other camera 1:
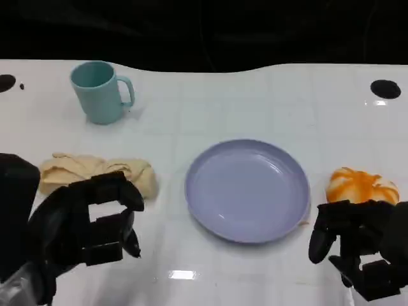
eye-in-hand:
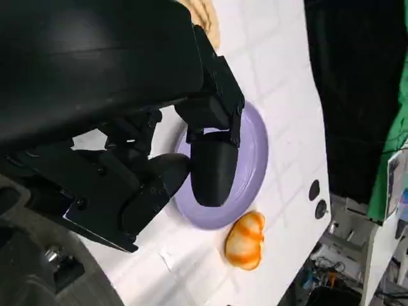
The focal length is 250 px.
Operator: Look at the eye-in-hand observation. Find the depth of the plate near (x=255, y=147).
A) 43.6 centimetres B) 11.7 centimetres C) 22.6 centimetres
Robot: A) 43.6 centimetres
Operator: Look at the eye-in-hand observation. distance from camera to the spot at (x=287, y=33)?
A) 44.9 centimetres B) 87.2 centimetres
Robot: A) 44.9 centimetres
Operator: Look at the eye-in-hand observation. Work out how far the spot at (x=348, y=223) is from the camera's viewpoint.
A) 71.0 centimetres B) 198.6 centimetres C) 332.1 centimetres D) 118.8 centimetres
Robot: B) 198.6 centimetres
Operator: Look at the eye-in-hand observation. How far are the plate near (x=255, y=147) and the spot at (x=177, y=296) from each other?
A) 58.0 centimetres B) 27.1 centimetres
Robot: B) 27.1 centimetres
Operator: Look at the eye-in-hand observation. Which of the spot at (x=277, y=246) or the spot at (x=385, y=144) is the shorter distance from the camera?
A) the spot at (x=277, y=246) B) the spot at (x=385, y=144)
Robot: A) the spot at (x=277, y=246)
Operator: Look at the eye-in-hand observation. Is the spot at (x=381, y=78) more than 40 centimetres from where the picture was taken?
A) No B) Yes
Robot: B) Yes
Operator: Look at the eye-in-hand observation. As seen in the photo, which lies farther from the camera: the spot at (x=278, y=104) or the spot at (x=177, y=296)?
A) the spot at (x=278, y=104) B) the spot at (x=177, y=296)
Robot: A) the spot at (x=278, y=104)
